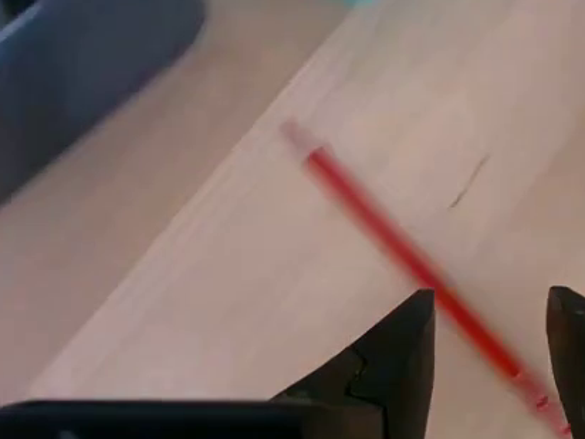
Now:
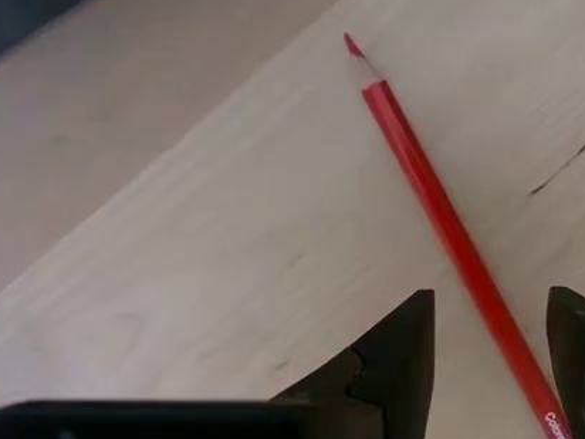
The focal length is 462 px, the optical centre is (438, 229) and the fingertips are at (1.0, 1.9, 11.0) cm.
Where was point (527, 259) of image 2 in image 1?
[465, 255]
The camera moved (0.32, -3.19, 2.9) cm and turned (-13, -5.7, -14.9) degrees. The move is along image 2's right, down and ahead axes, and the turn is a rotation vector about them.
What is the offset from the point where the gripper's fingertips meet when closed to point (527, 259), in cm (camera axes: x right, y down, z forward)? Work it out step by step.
In image 1: (465, 255)
Lens distortion: small
Corrected for the turn = (465, 255) rotated by (13, 5.7, 14.9) degrees = (518, 163)
Shift in y = 163 - 259 = -96 px
Pixels from centre = 163 - 229 = -66 px
Depth = (focal length · move down - pixels from centre · move ahead) / shift = (462 · (-3.19) - (-66) · 2.9) / (-96) = (-1473.78 - (-191.4)) / (-96) = -1282.38 / (-96) = 13.4 cm
Right of the camera = (x - centre x) · depth / focal length = (527 - 438) · 13.4 / 462 = 2.6 cm
Down from the camera = (y - centre y) · depth / focal length = (259 - 229) · 13.4 / 462 = 0.9 cm
From the fingertips = (right, down, depth) - fingertips = (2.6, 0.9, 13.4) - (1.0, 1.9, 11.0) = (1.6, -1.0, 2.4) cm
Would the fingertips close on that exact spot? no
